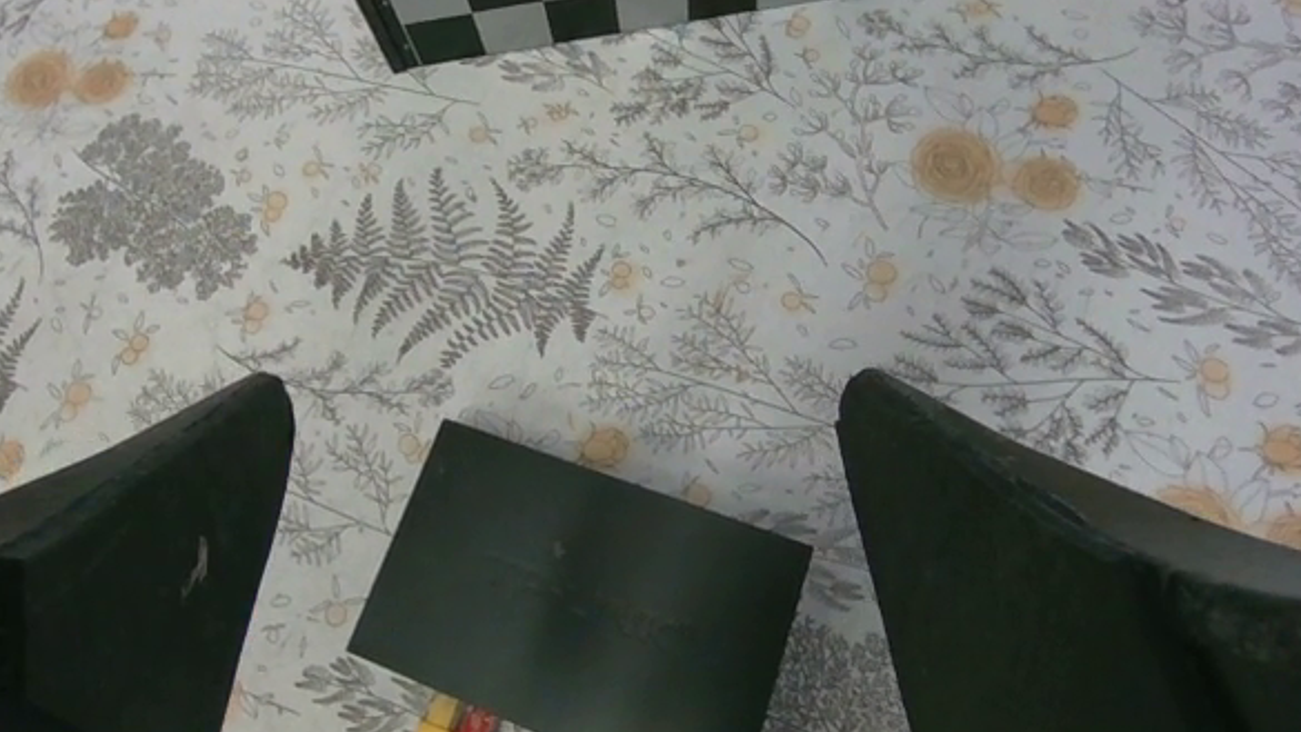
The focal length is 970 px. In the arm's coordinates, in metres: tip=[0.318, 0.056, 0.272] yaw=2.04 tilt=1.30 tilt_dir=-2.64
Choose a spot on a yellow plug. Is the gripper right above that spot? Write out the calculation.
Yellow plug: at (439, 717)
Where the gripper would land: (656, 581)
Offset right in the picture ≈ -0.086 m
Offset up in the picture ≈ -0.048 m
Picture right, in the arm's axes = (cos(yaw), sin(yaw)) = (cos(2.04), sin(2.04)) = (-0.452, 0.892)
Picture up, in the arm's axes = (-sin(yaw), cos(yaw)) = (-0.892, -0.452)
Move = offset right × picture right + offset up × picture up = -0.086 × (-0.452, 0.892) + (-0.048) × (-0.892, -0.452) = (0.082, -0.055) m
Goal = tip + move = (0.318, 0.056) + (0.082, -0.055) = (0.400, 0.001) m
Distance to move = √(0.082² + (-0.055)²) = 0.099 m
Lined up (within 0.02 m)? 0.099 ≥ 0.02, so no
